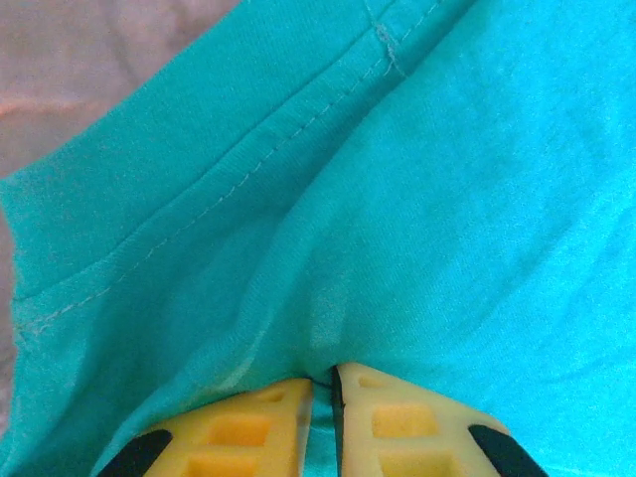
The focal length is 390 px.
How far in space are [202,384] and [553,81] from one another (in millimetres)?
95

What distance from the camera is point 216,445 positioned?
63 millimetres

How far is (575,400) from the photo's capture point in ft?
0.357

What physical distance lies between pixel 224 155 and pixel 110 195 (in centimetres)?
2.2

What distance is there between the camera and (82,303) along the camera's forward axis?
0.076 meters

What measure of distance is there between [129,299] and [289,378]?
37mm

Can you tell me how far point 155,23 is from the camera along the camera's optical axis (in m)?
0.061

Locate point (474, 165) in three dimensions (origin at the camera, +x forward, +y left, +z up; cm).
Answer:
(8.3, -3.4, 1.6)

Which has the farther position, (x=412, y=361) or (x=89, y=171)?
(x=412, y=361)

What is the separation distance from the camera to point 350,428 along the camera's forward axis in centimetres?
6.4

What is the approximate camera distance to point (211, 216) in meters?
0.076

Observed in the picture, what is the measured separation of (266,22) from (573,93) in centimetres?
6.6

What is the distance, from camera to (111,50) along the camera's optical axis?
0.062 m

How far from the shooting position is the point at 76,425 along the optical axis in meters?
0.081

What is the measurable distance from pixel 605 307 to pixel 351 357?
69 millimetres

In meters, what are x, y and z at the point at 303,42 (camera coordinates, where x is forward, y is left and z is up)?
(0.068, 0.002, 0.035)

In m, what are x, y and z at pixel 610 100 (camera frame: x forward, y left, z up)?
(0.083, -0.064, 0.030)

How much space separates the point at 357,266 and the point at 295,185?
0.022 m

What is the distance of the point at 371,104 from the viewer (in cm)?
7.6

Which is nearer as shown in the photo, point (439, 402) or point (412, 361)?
point (439, 402)
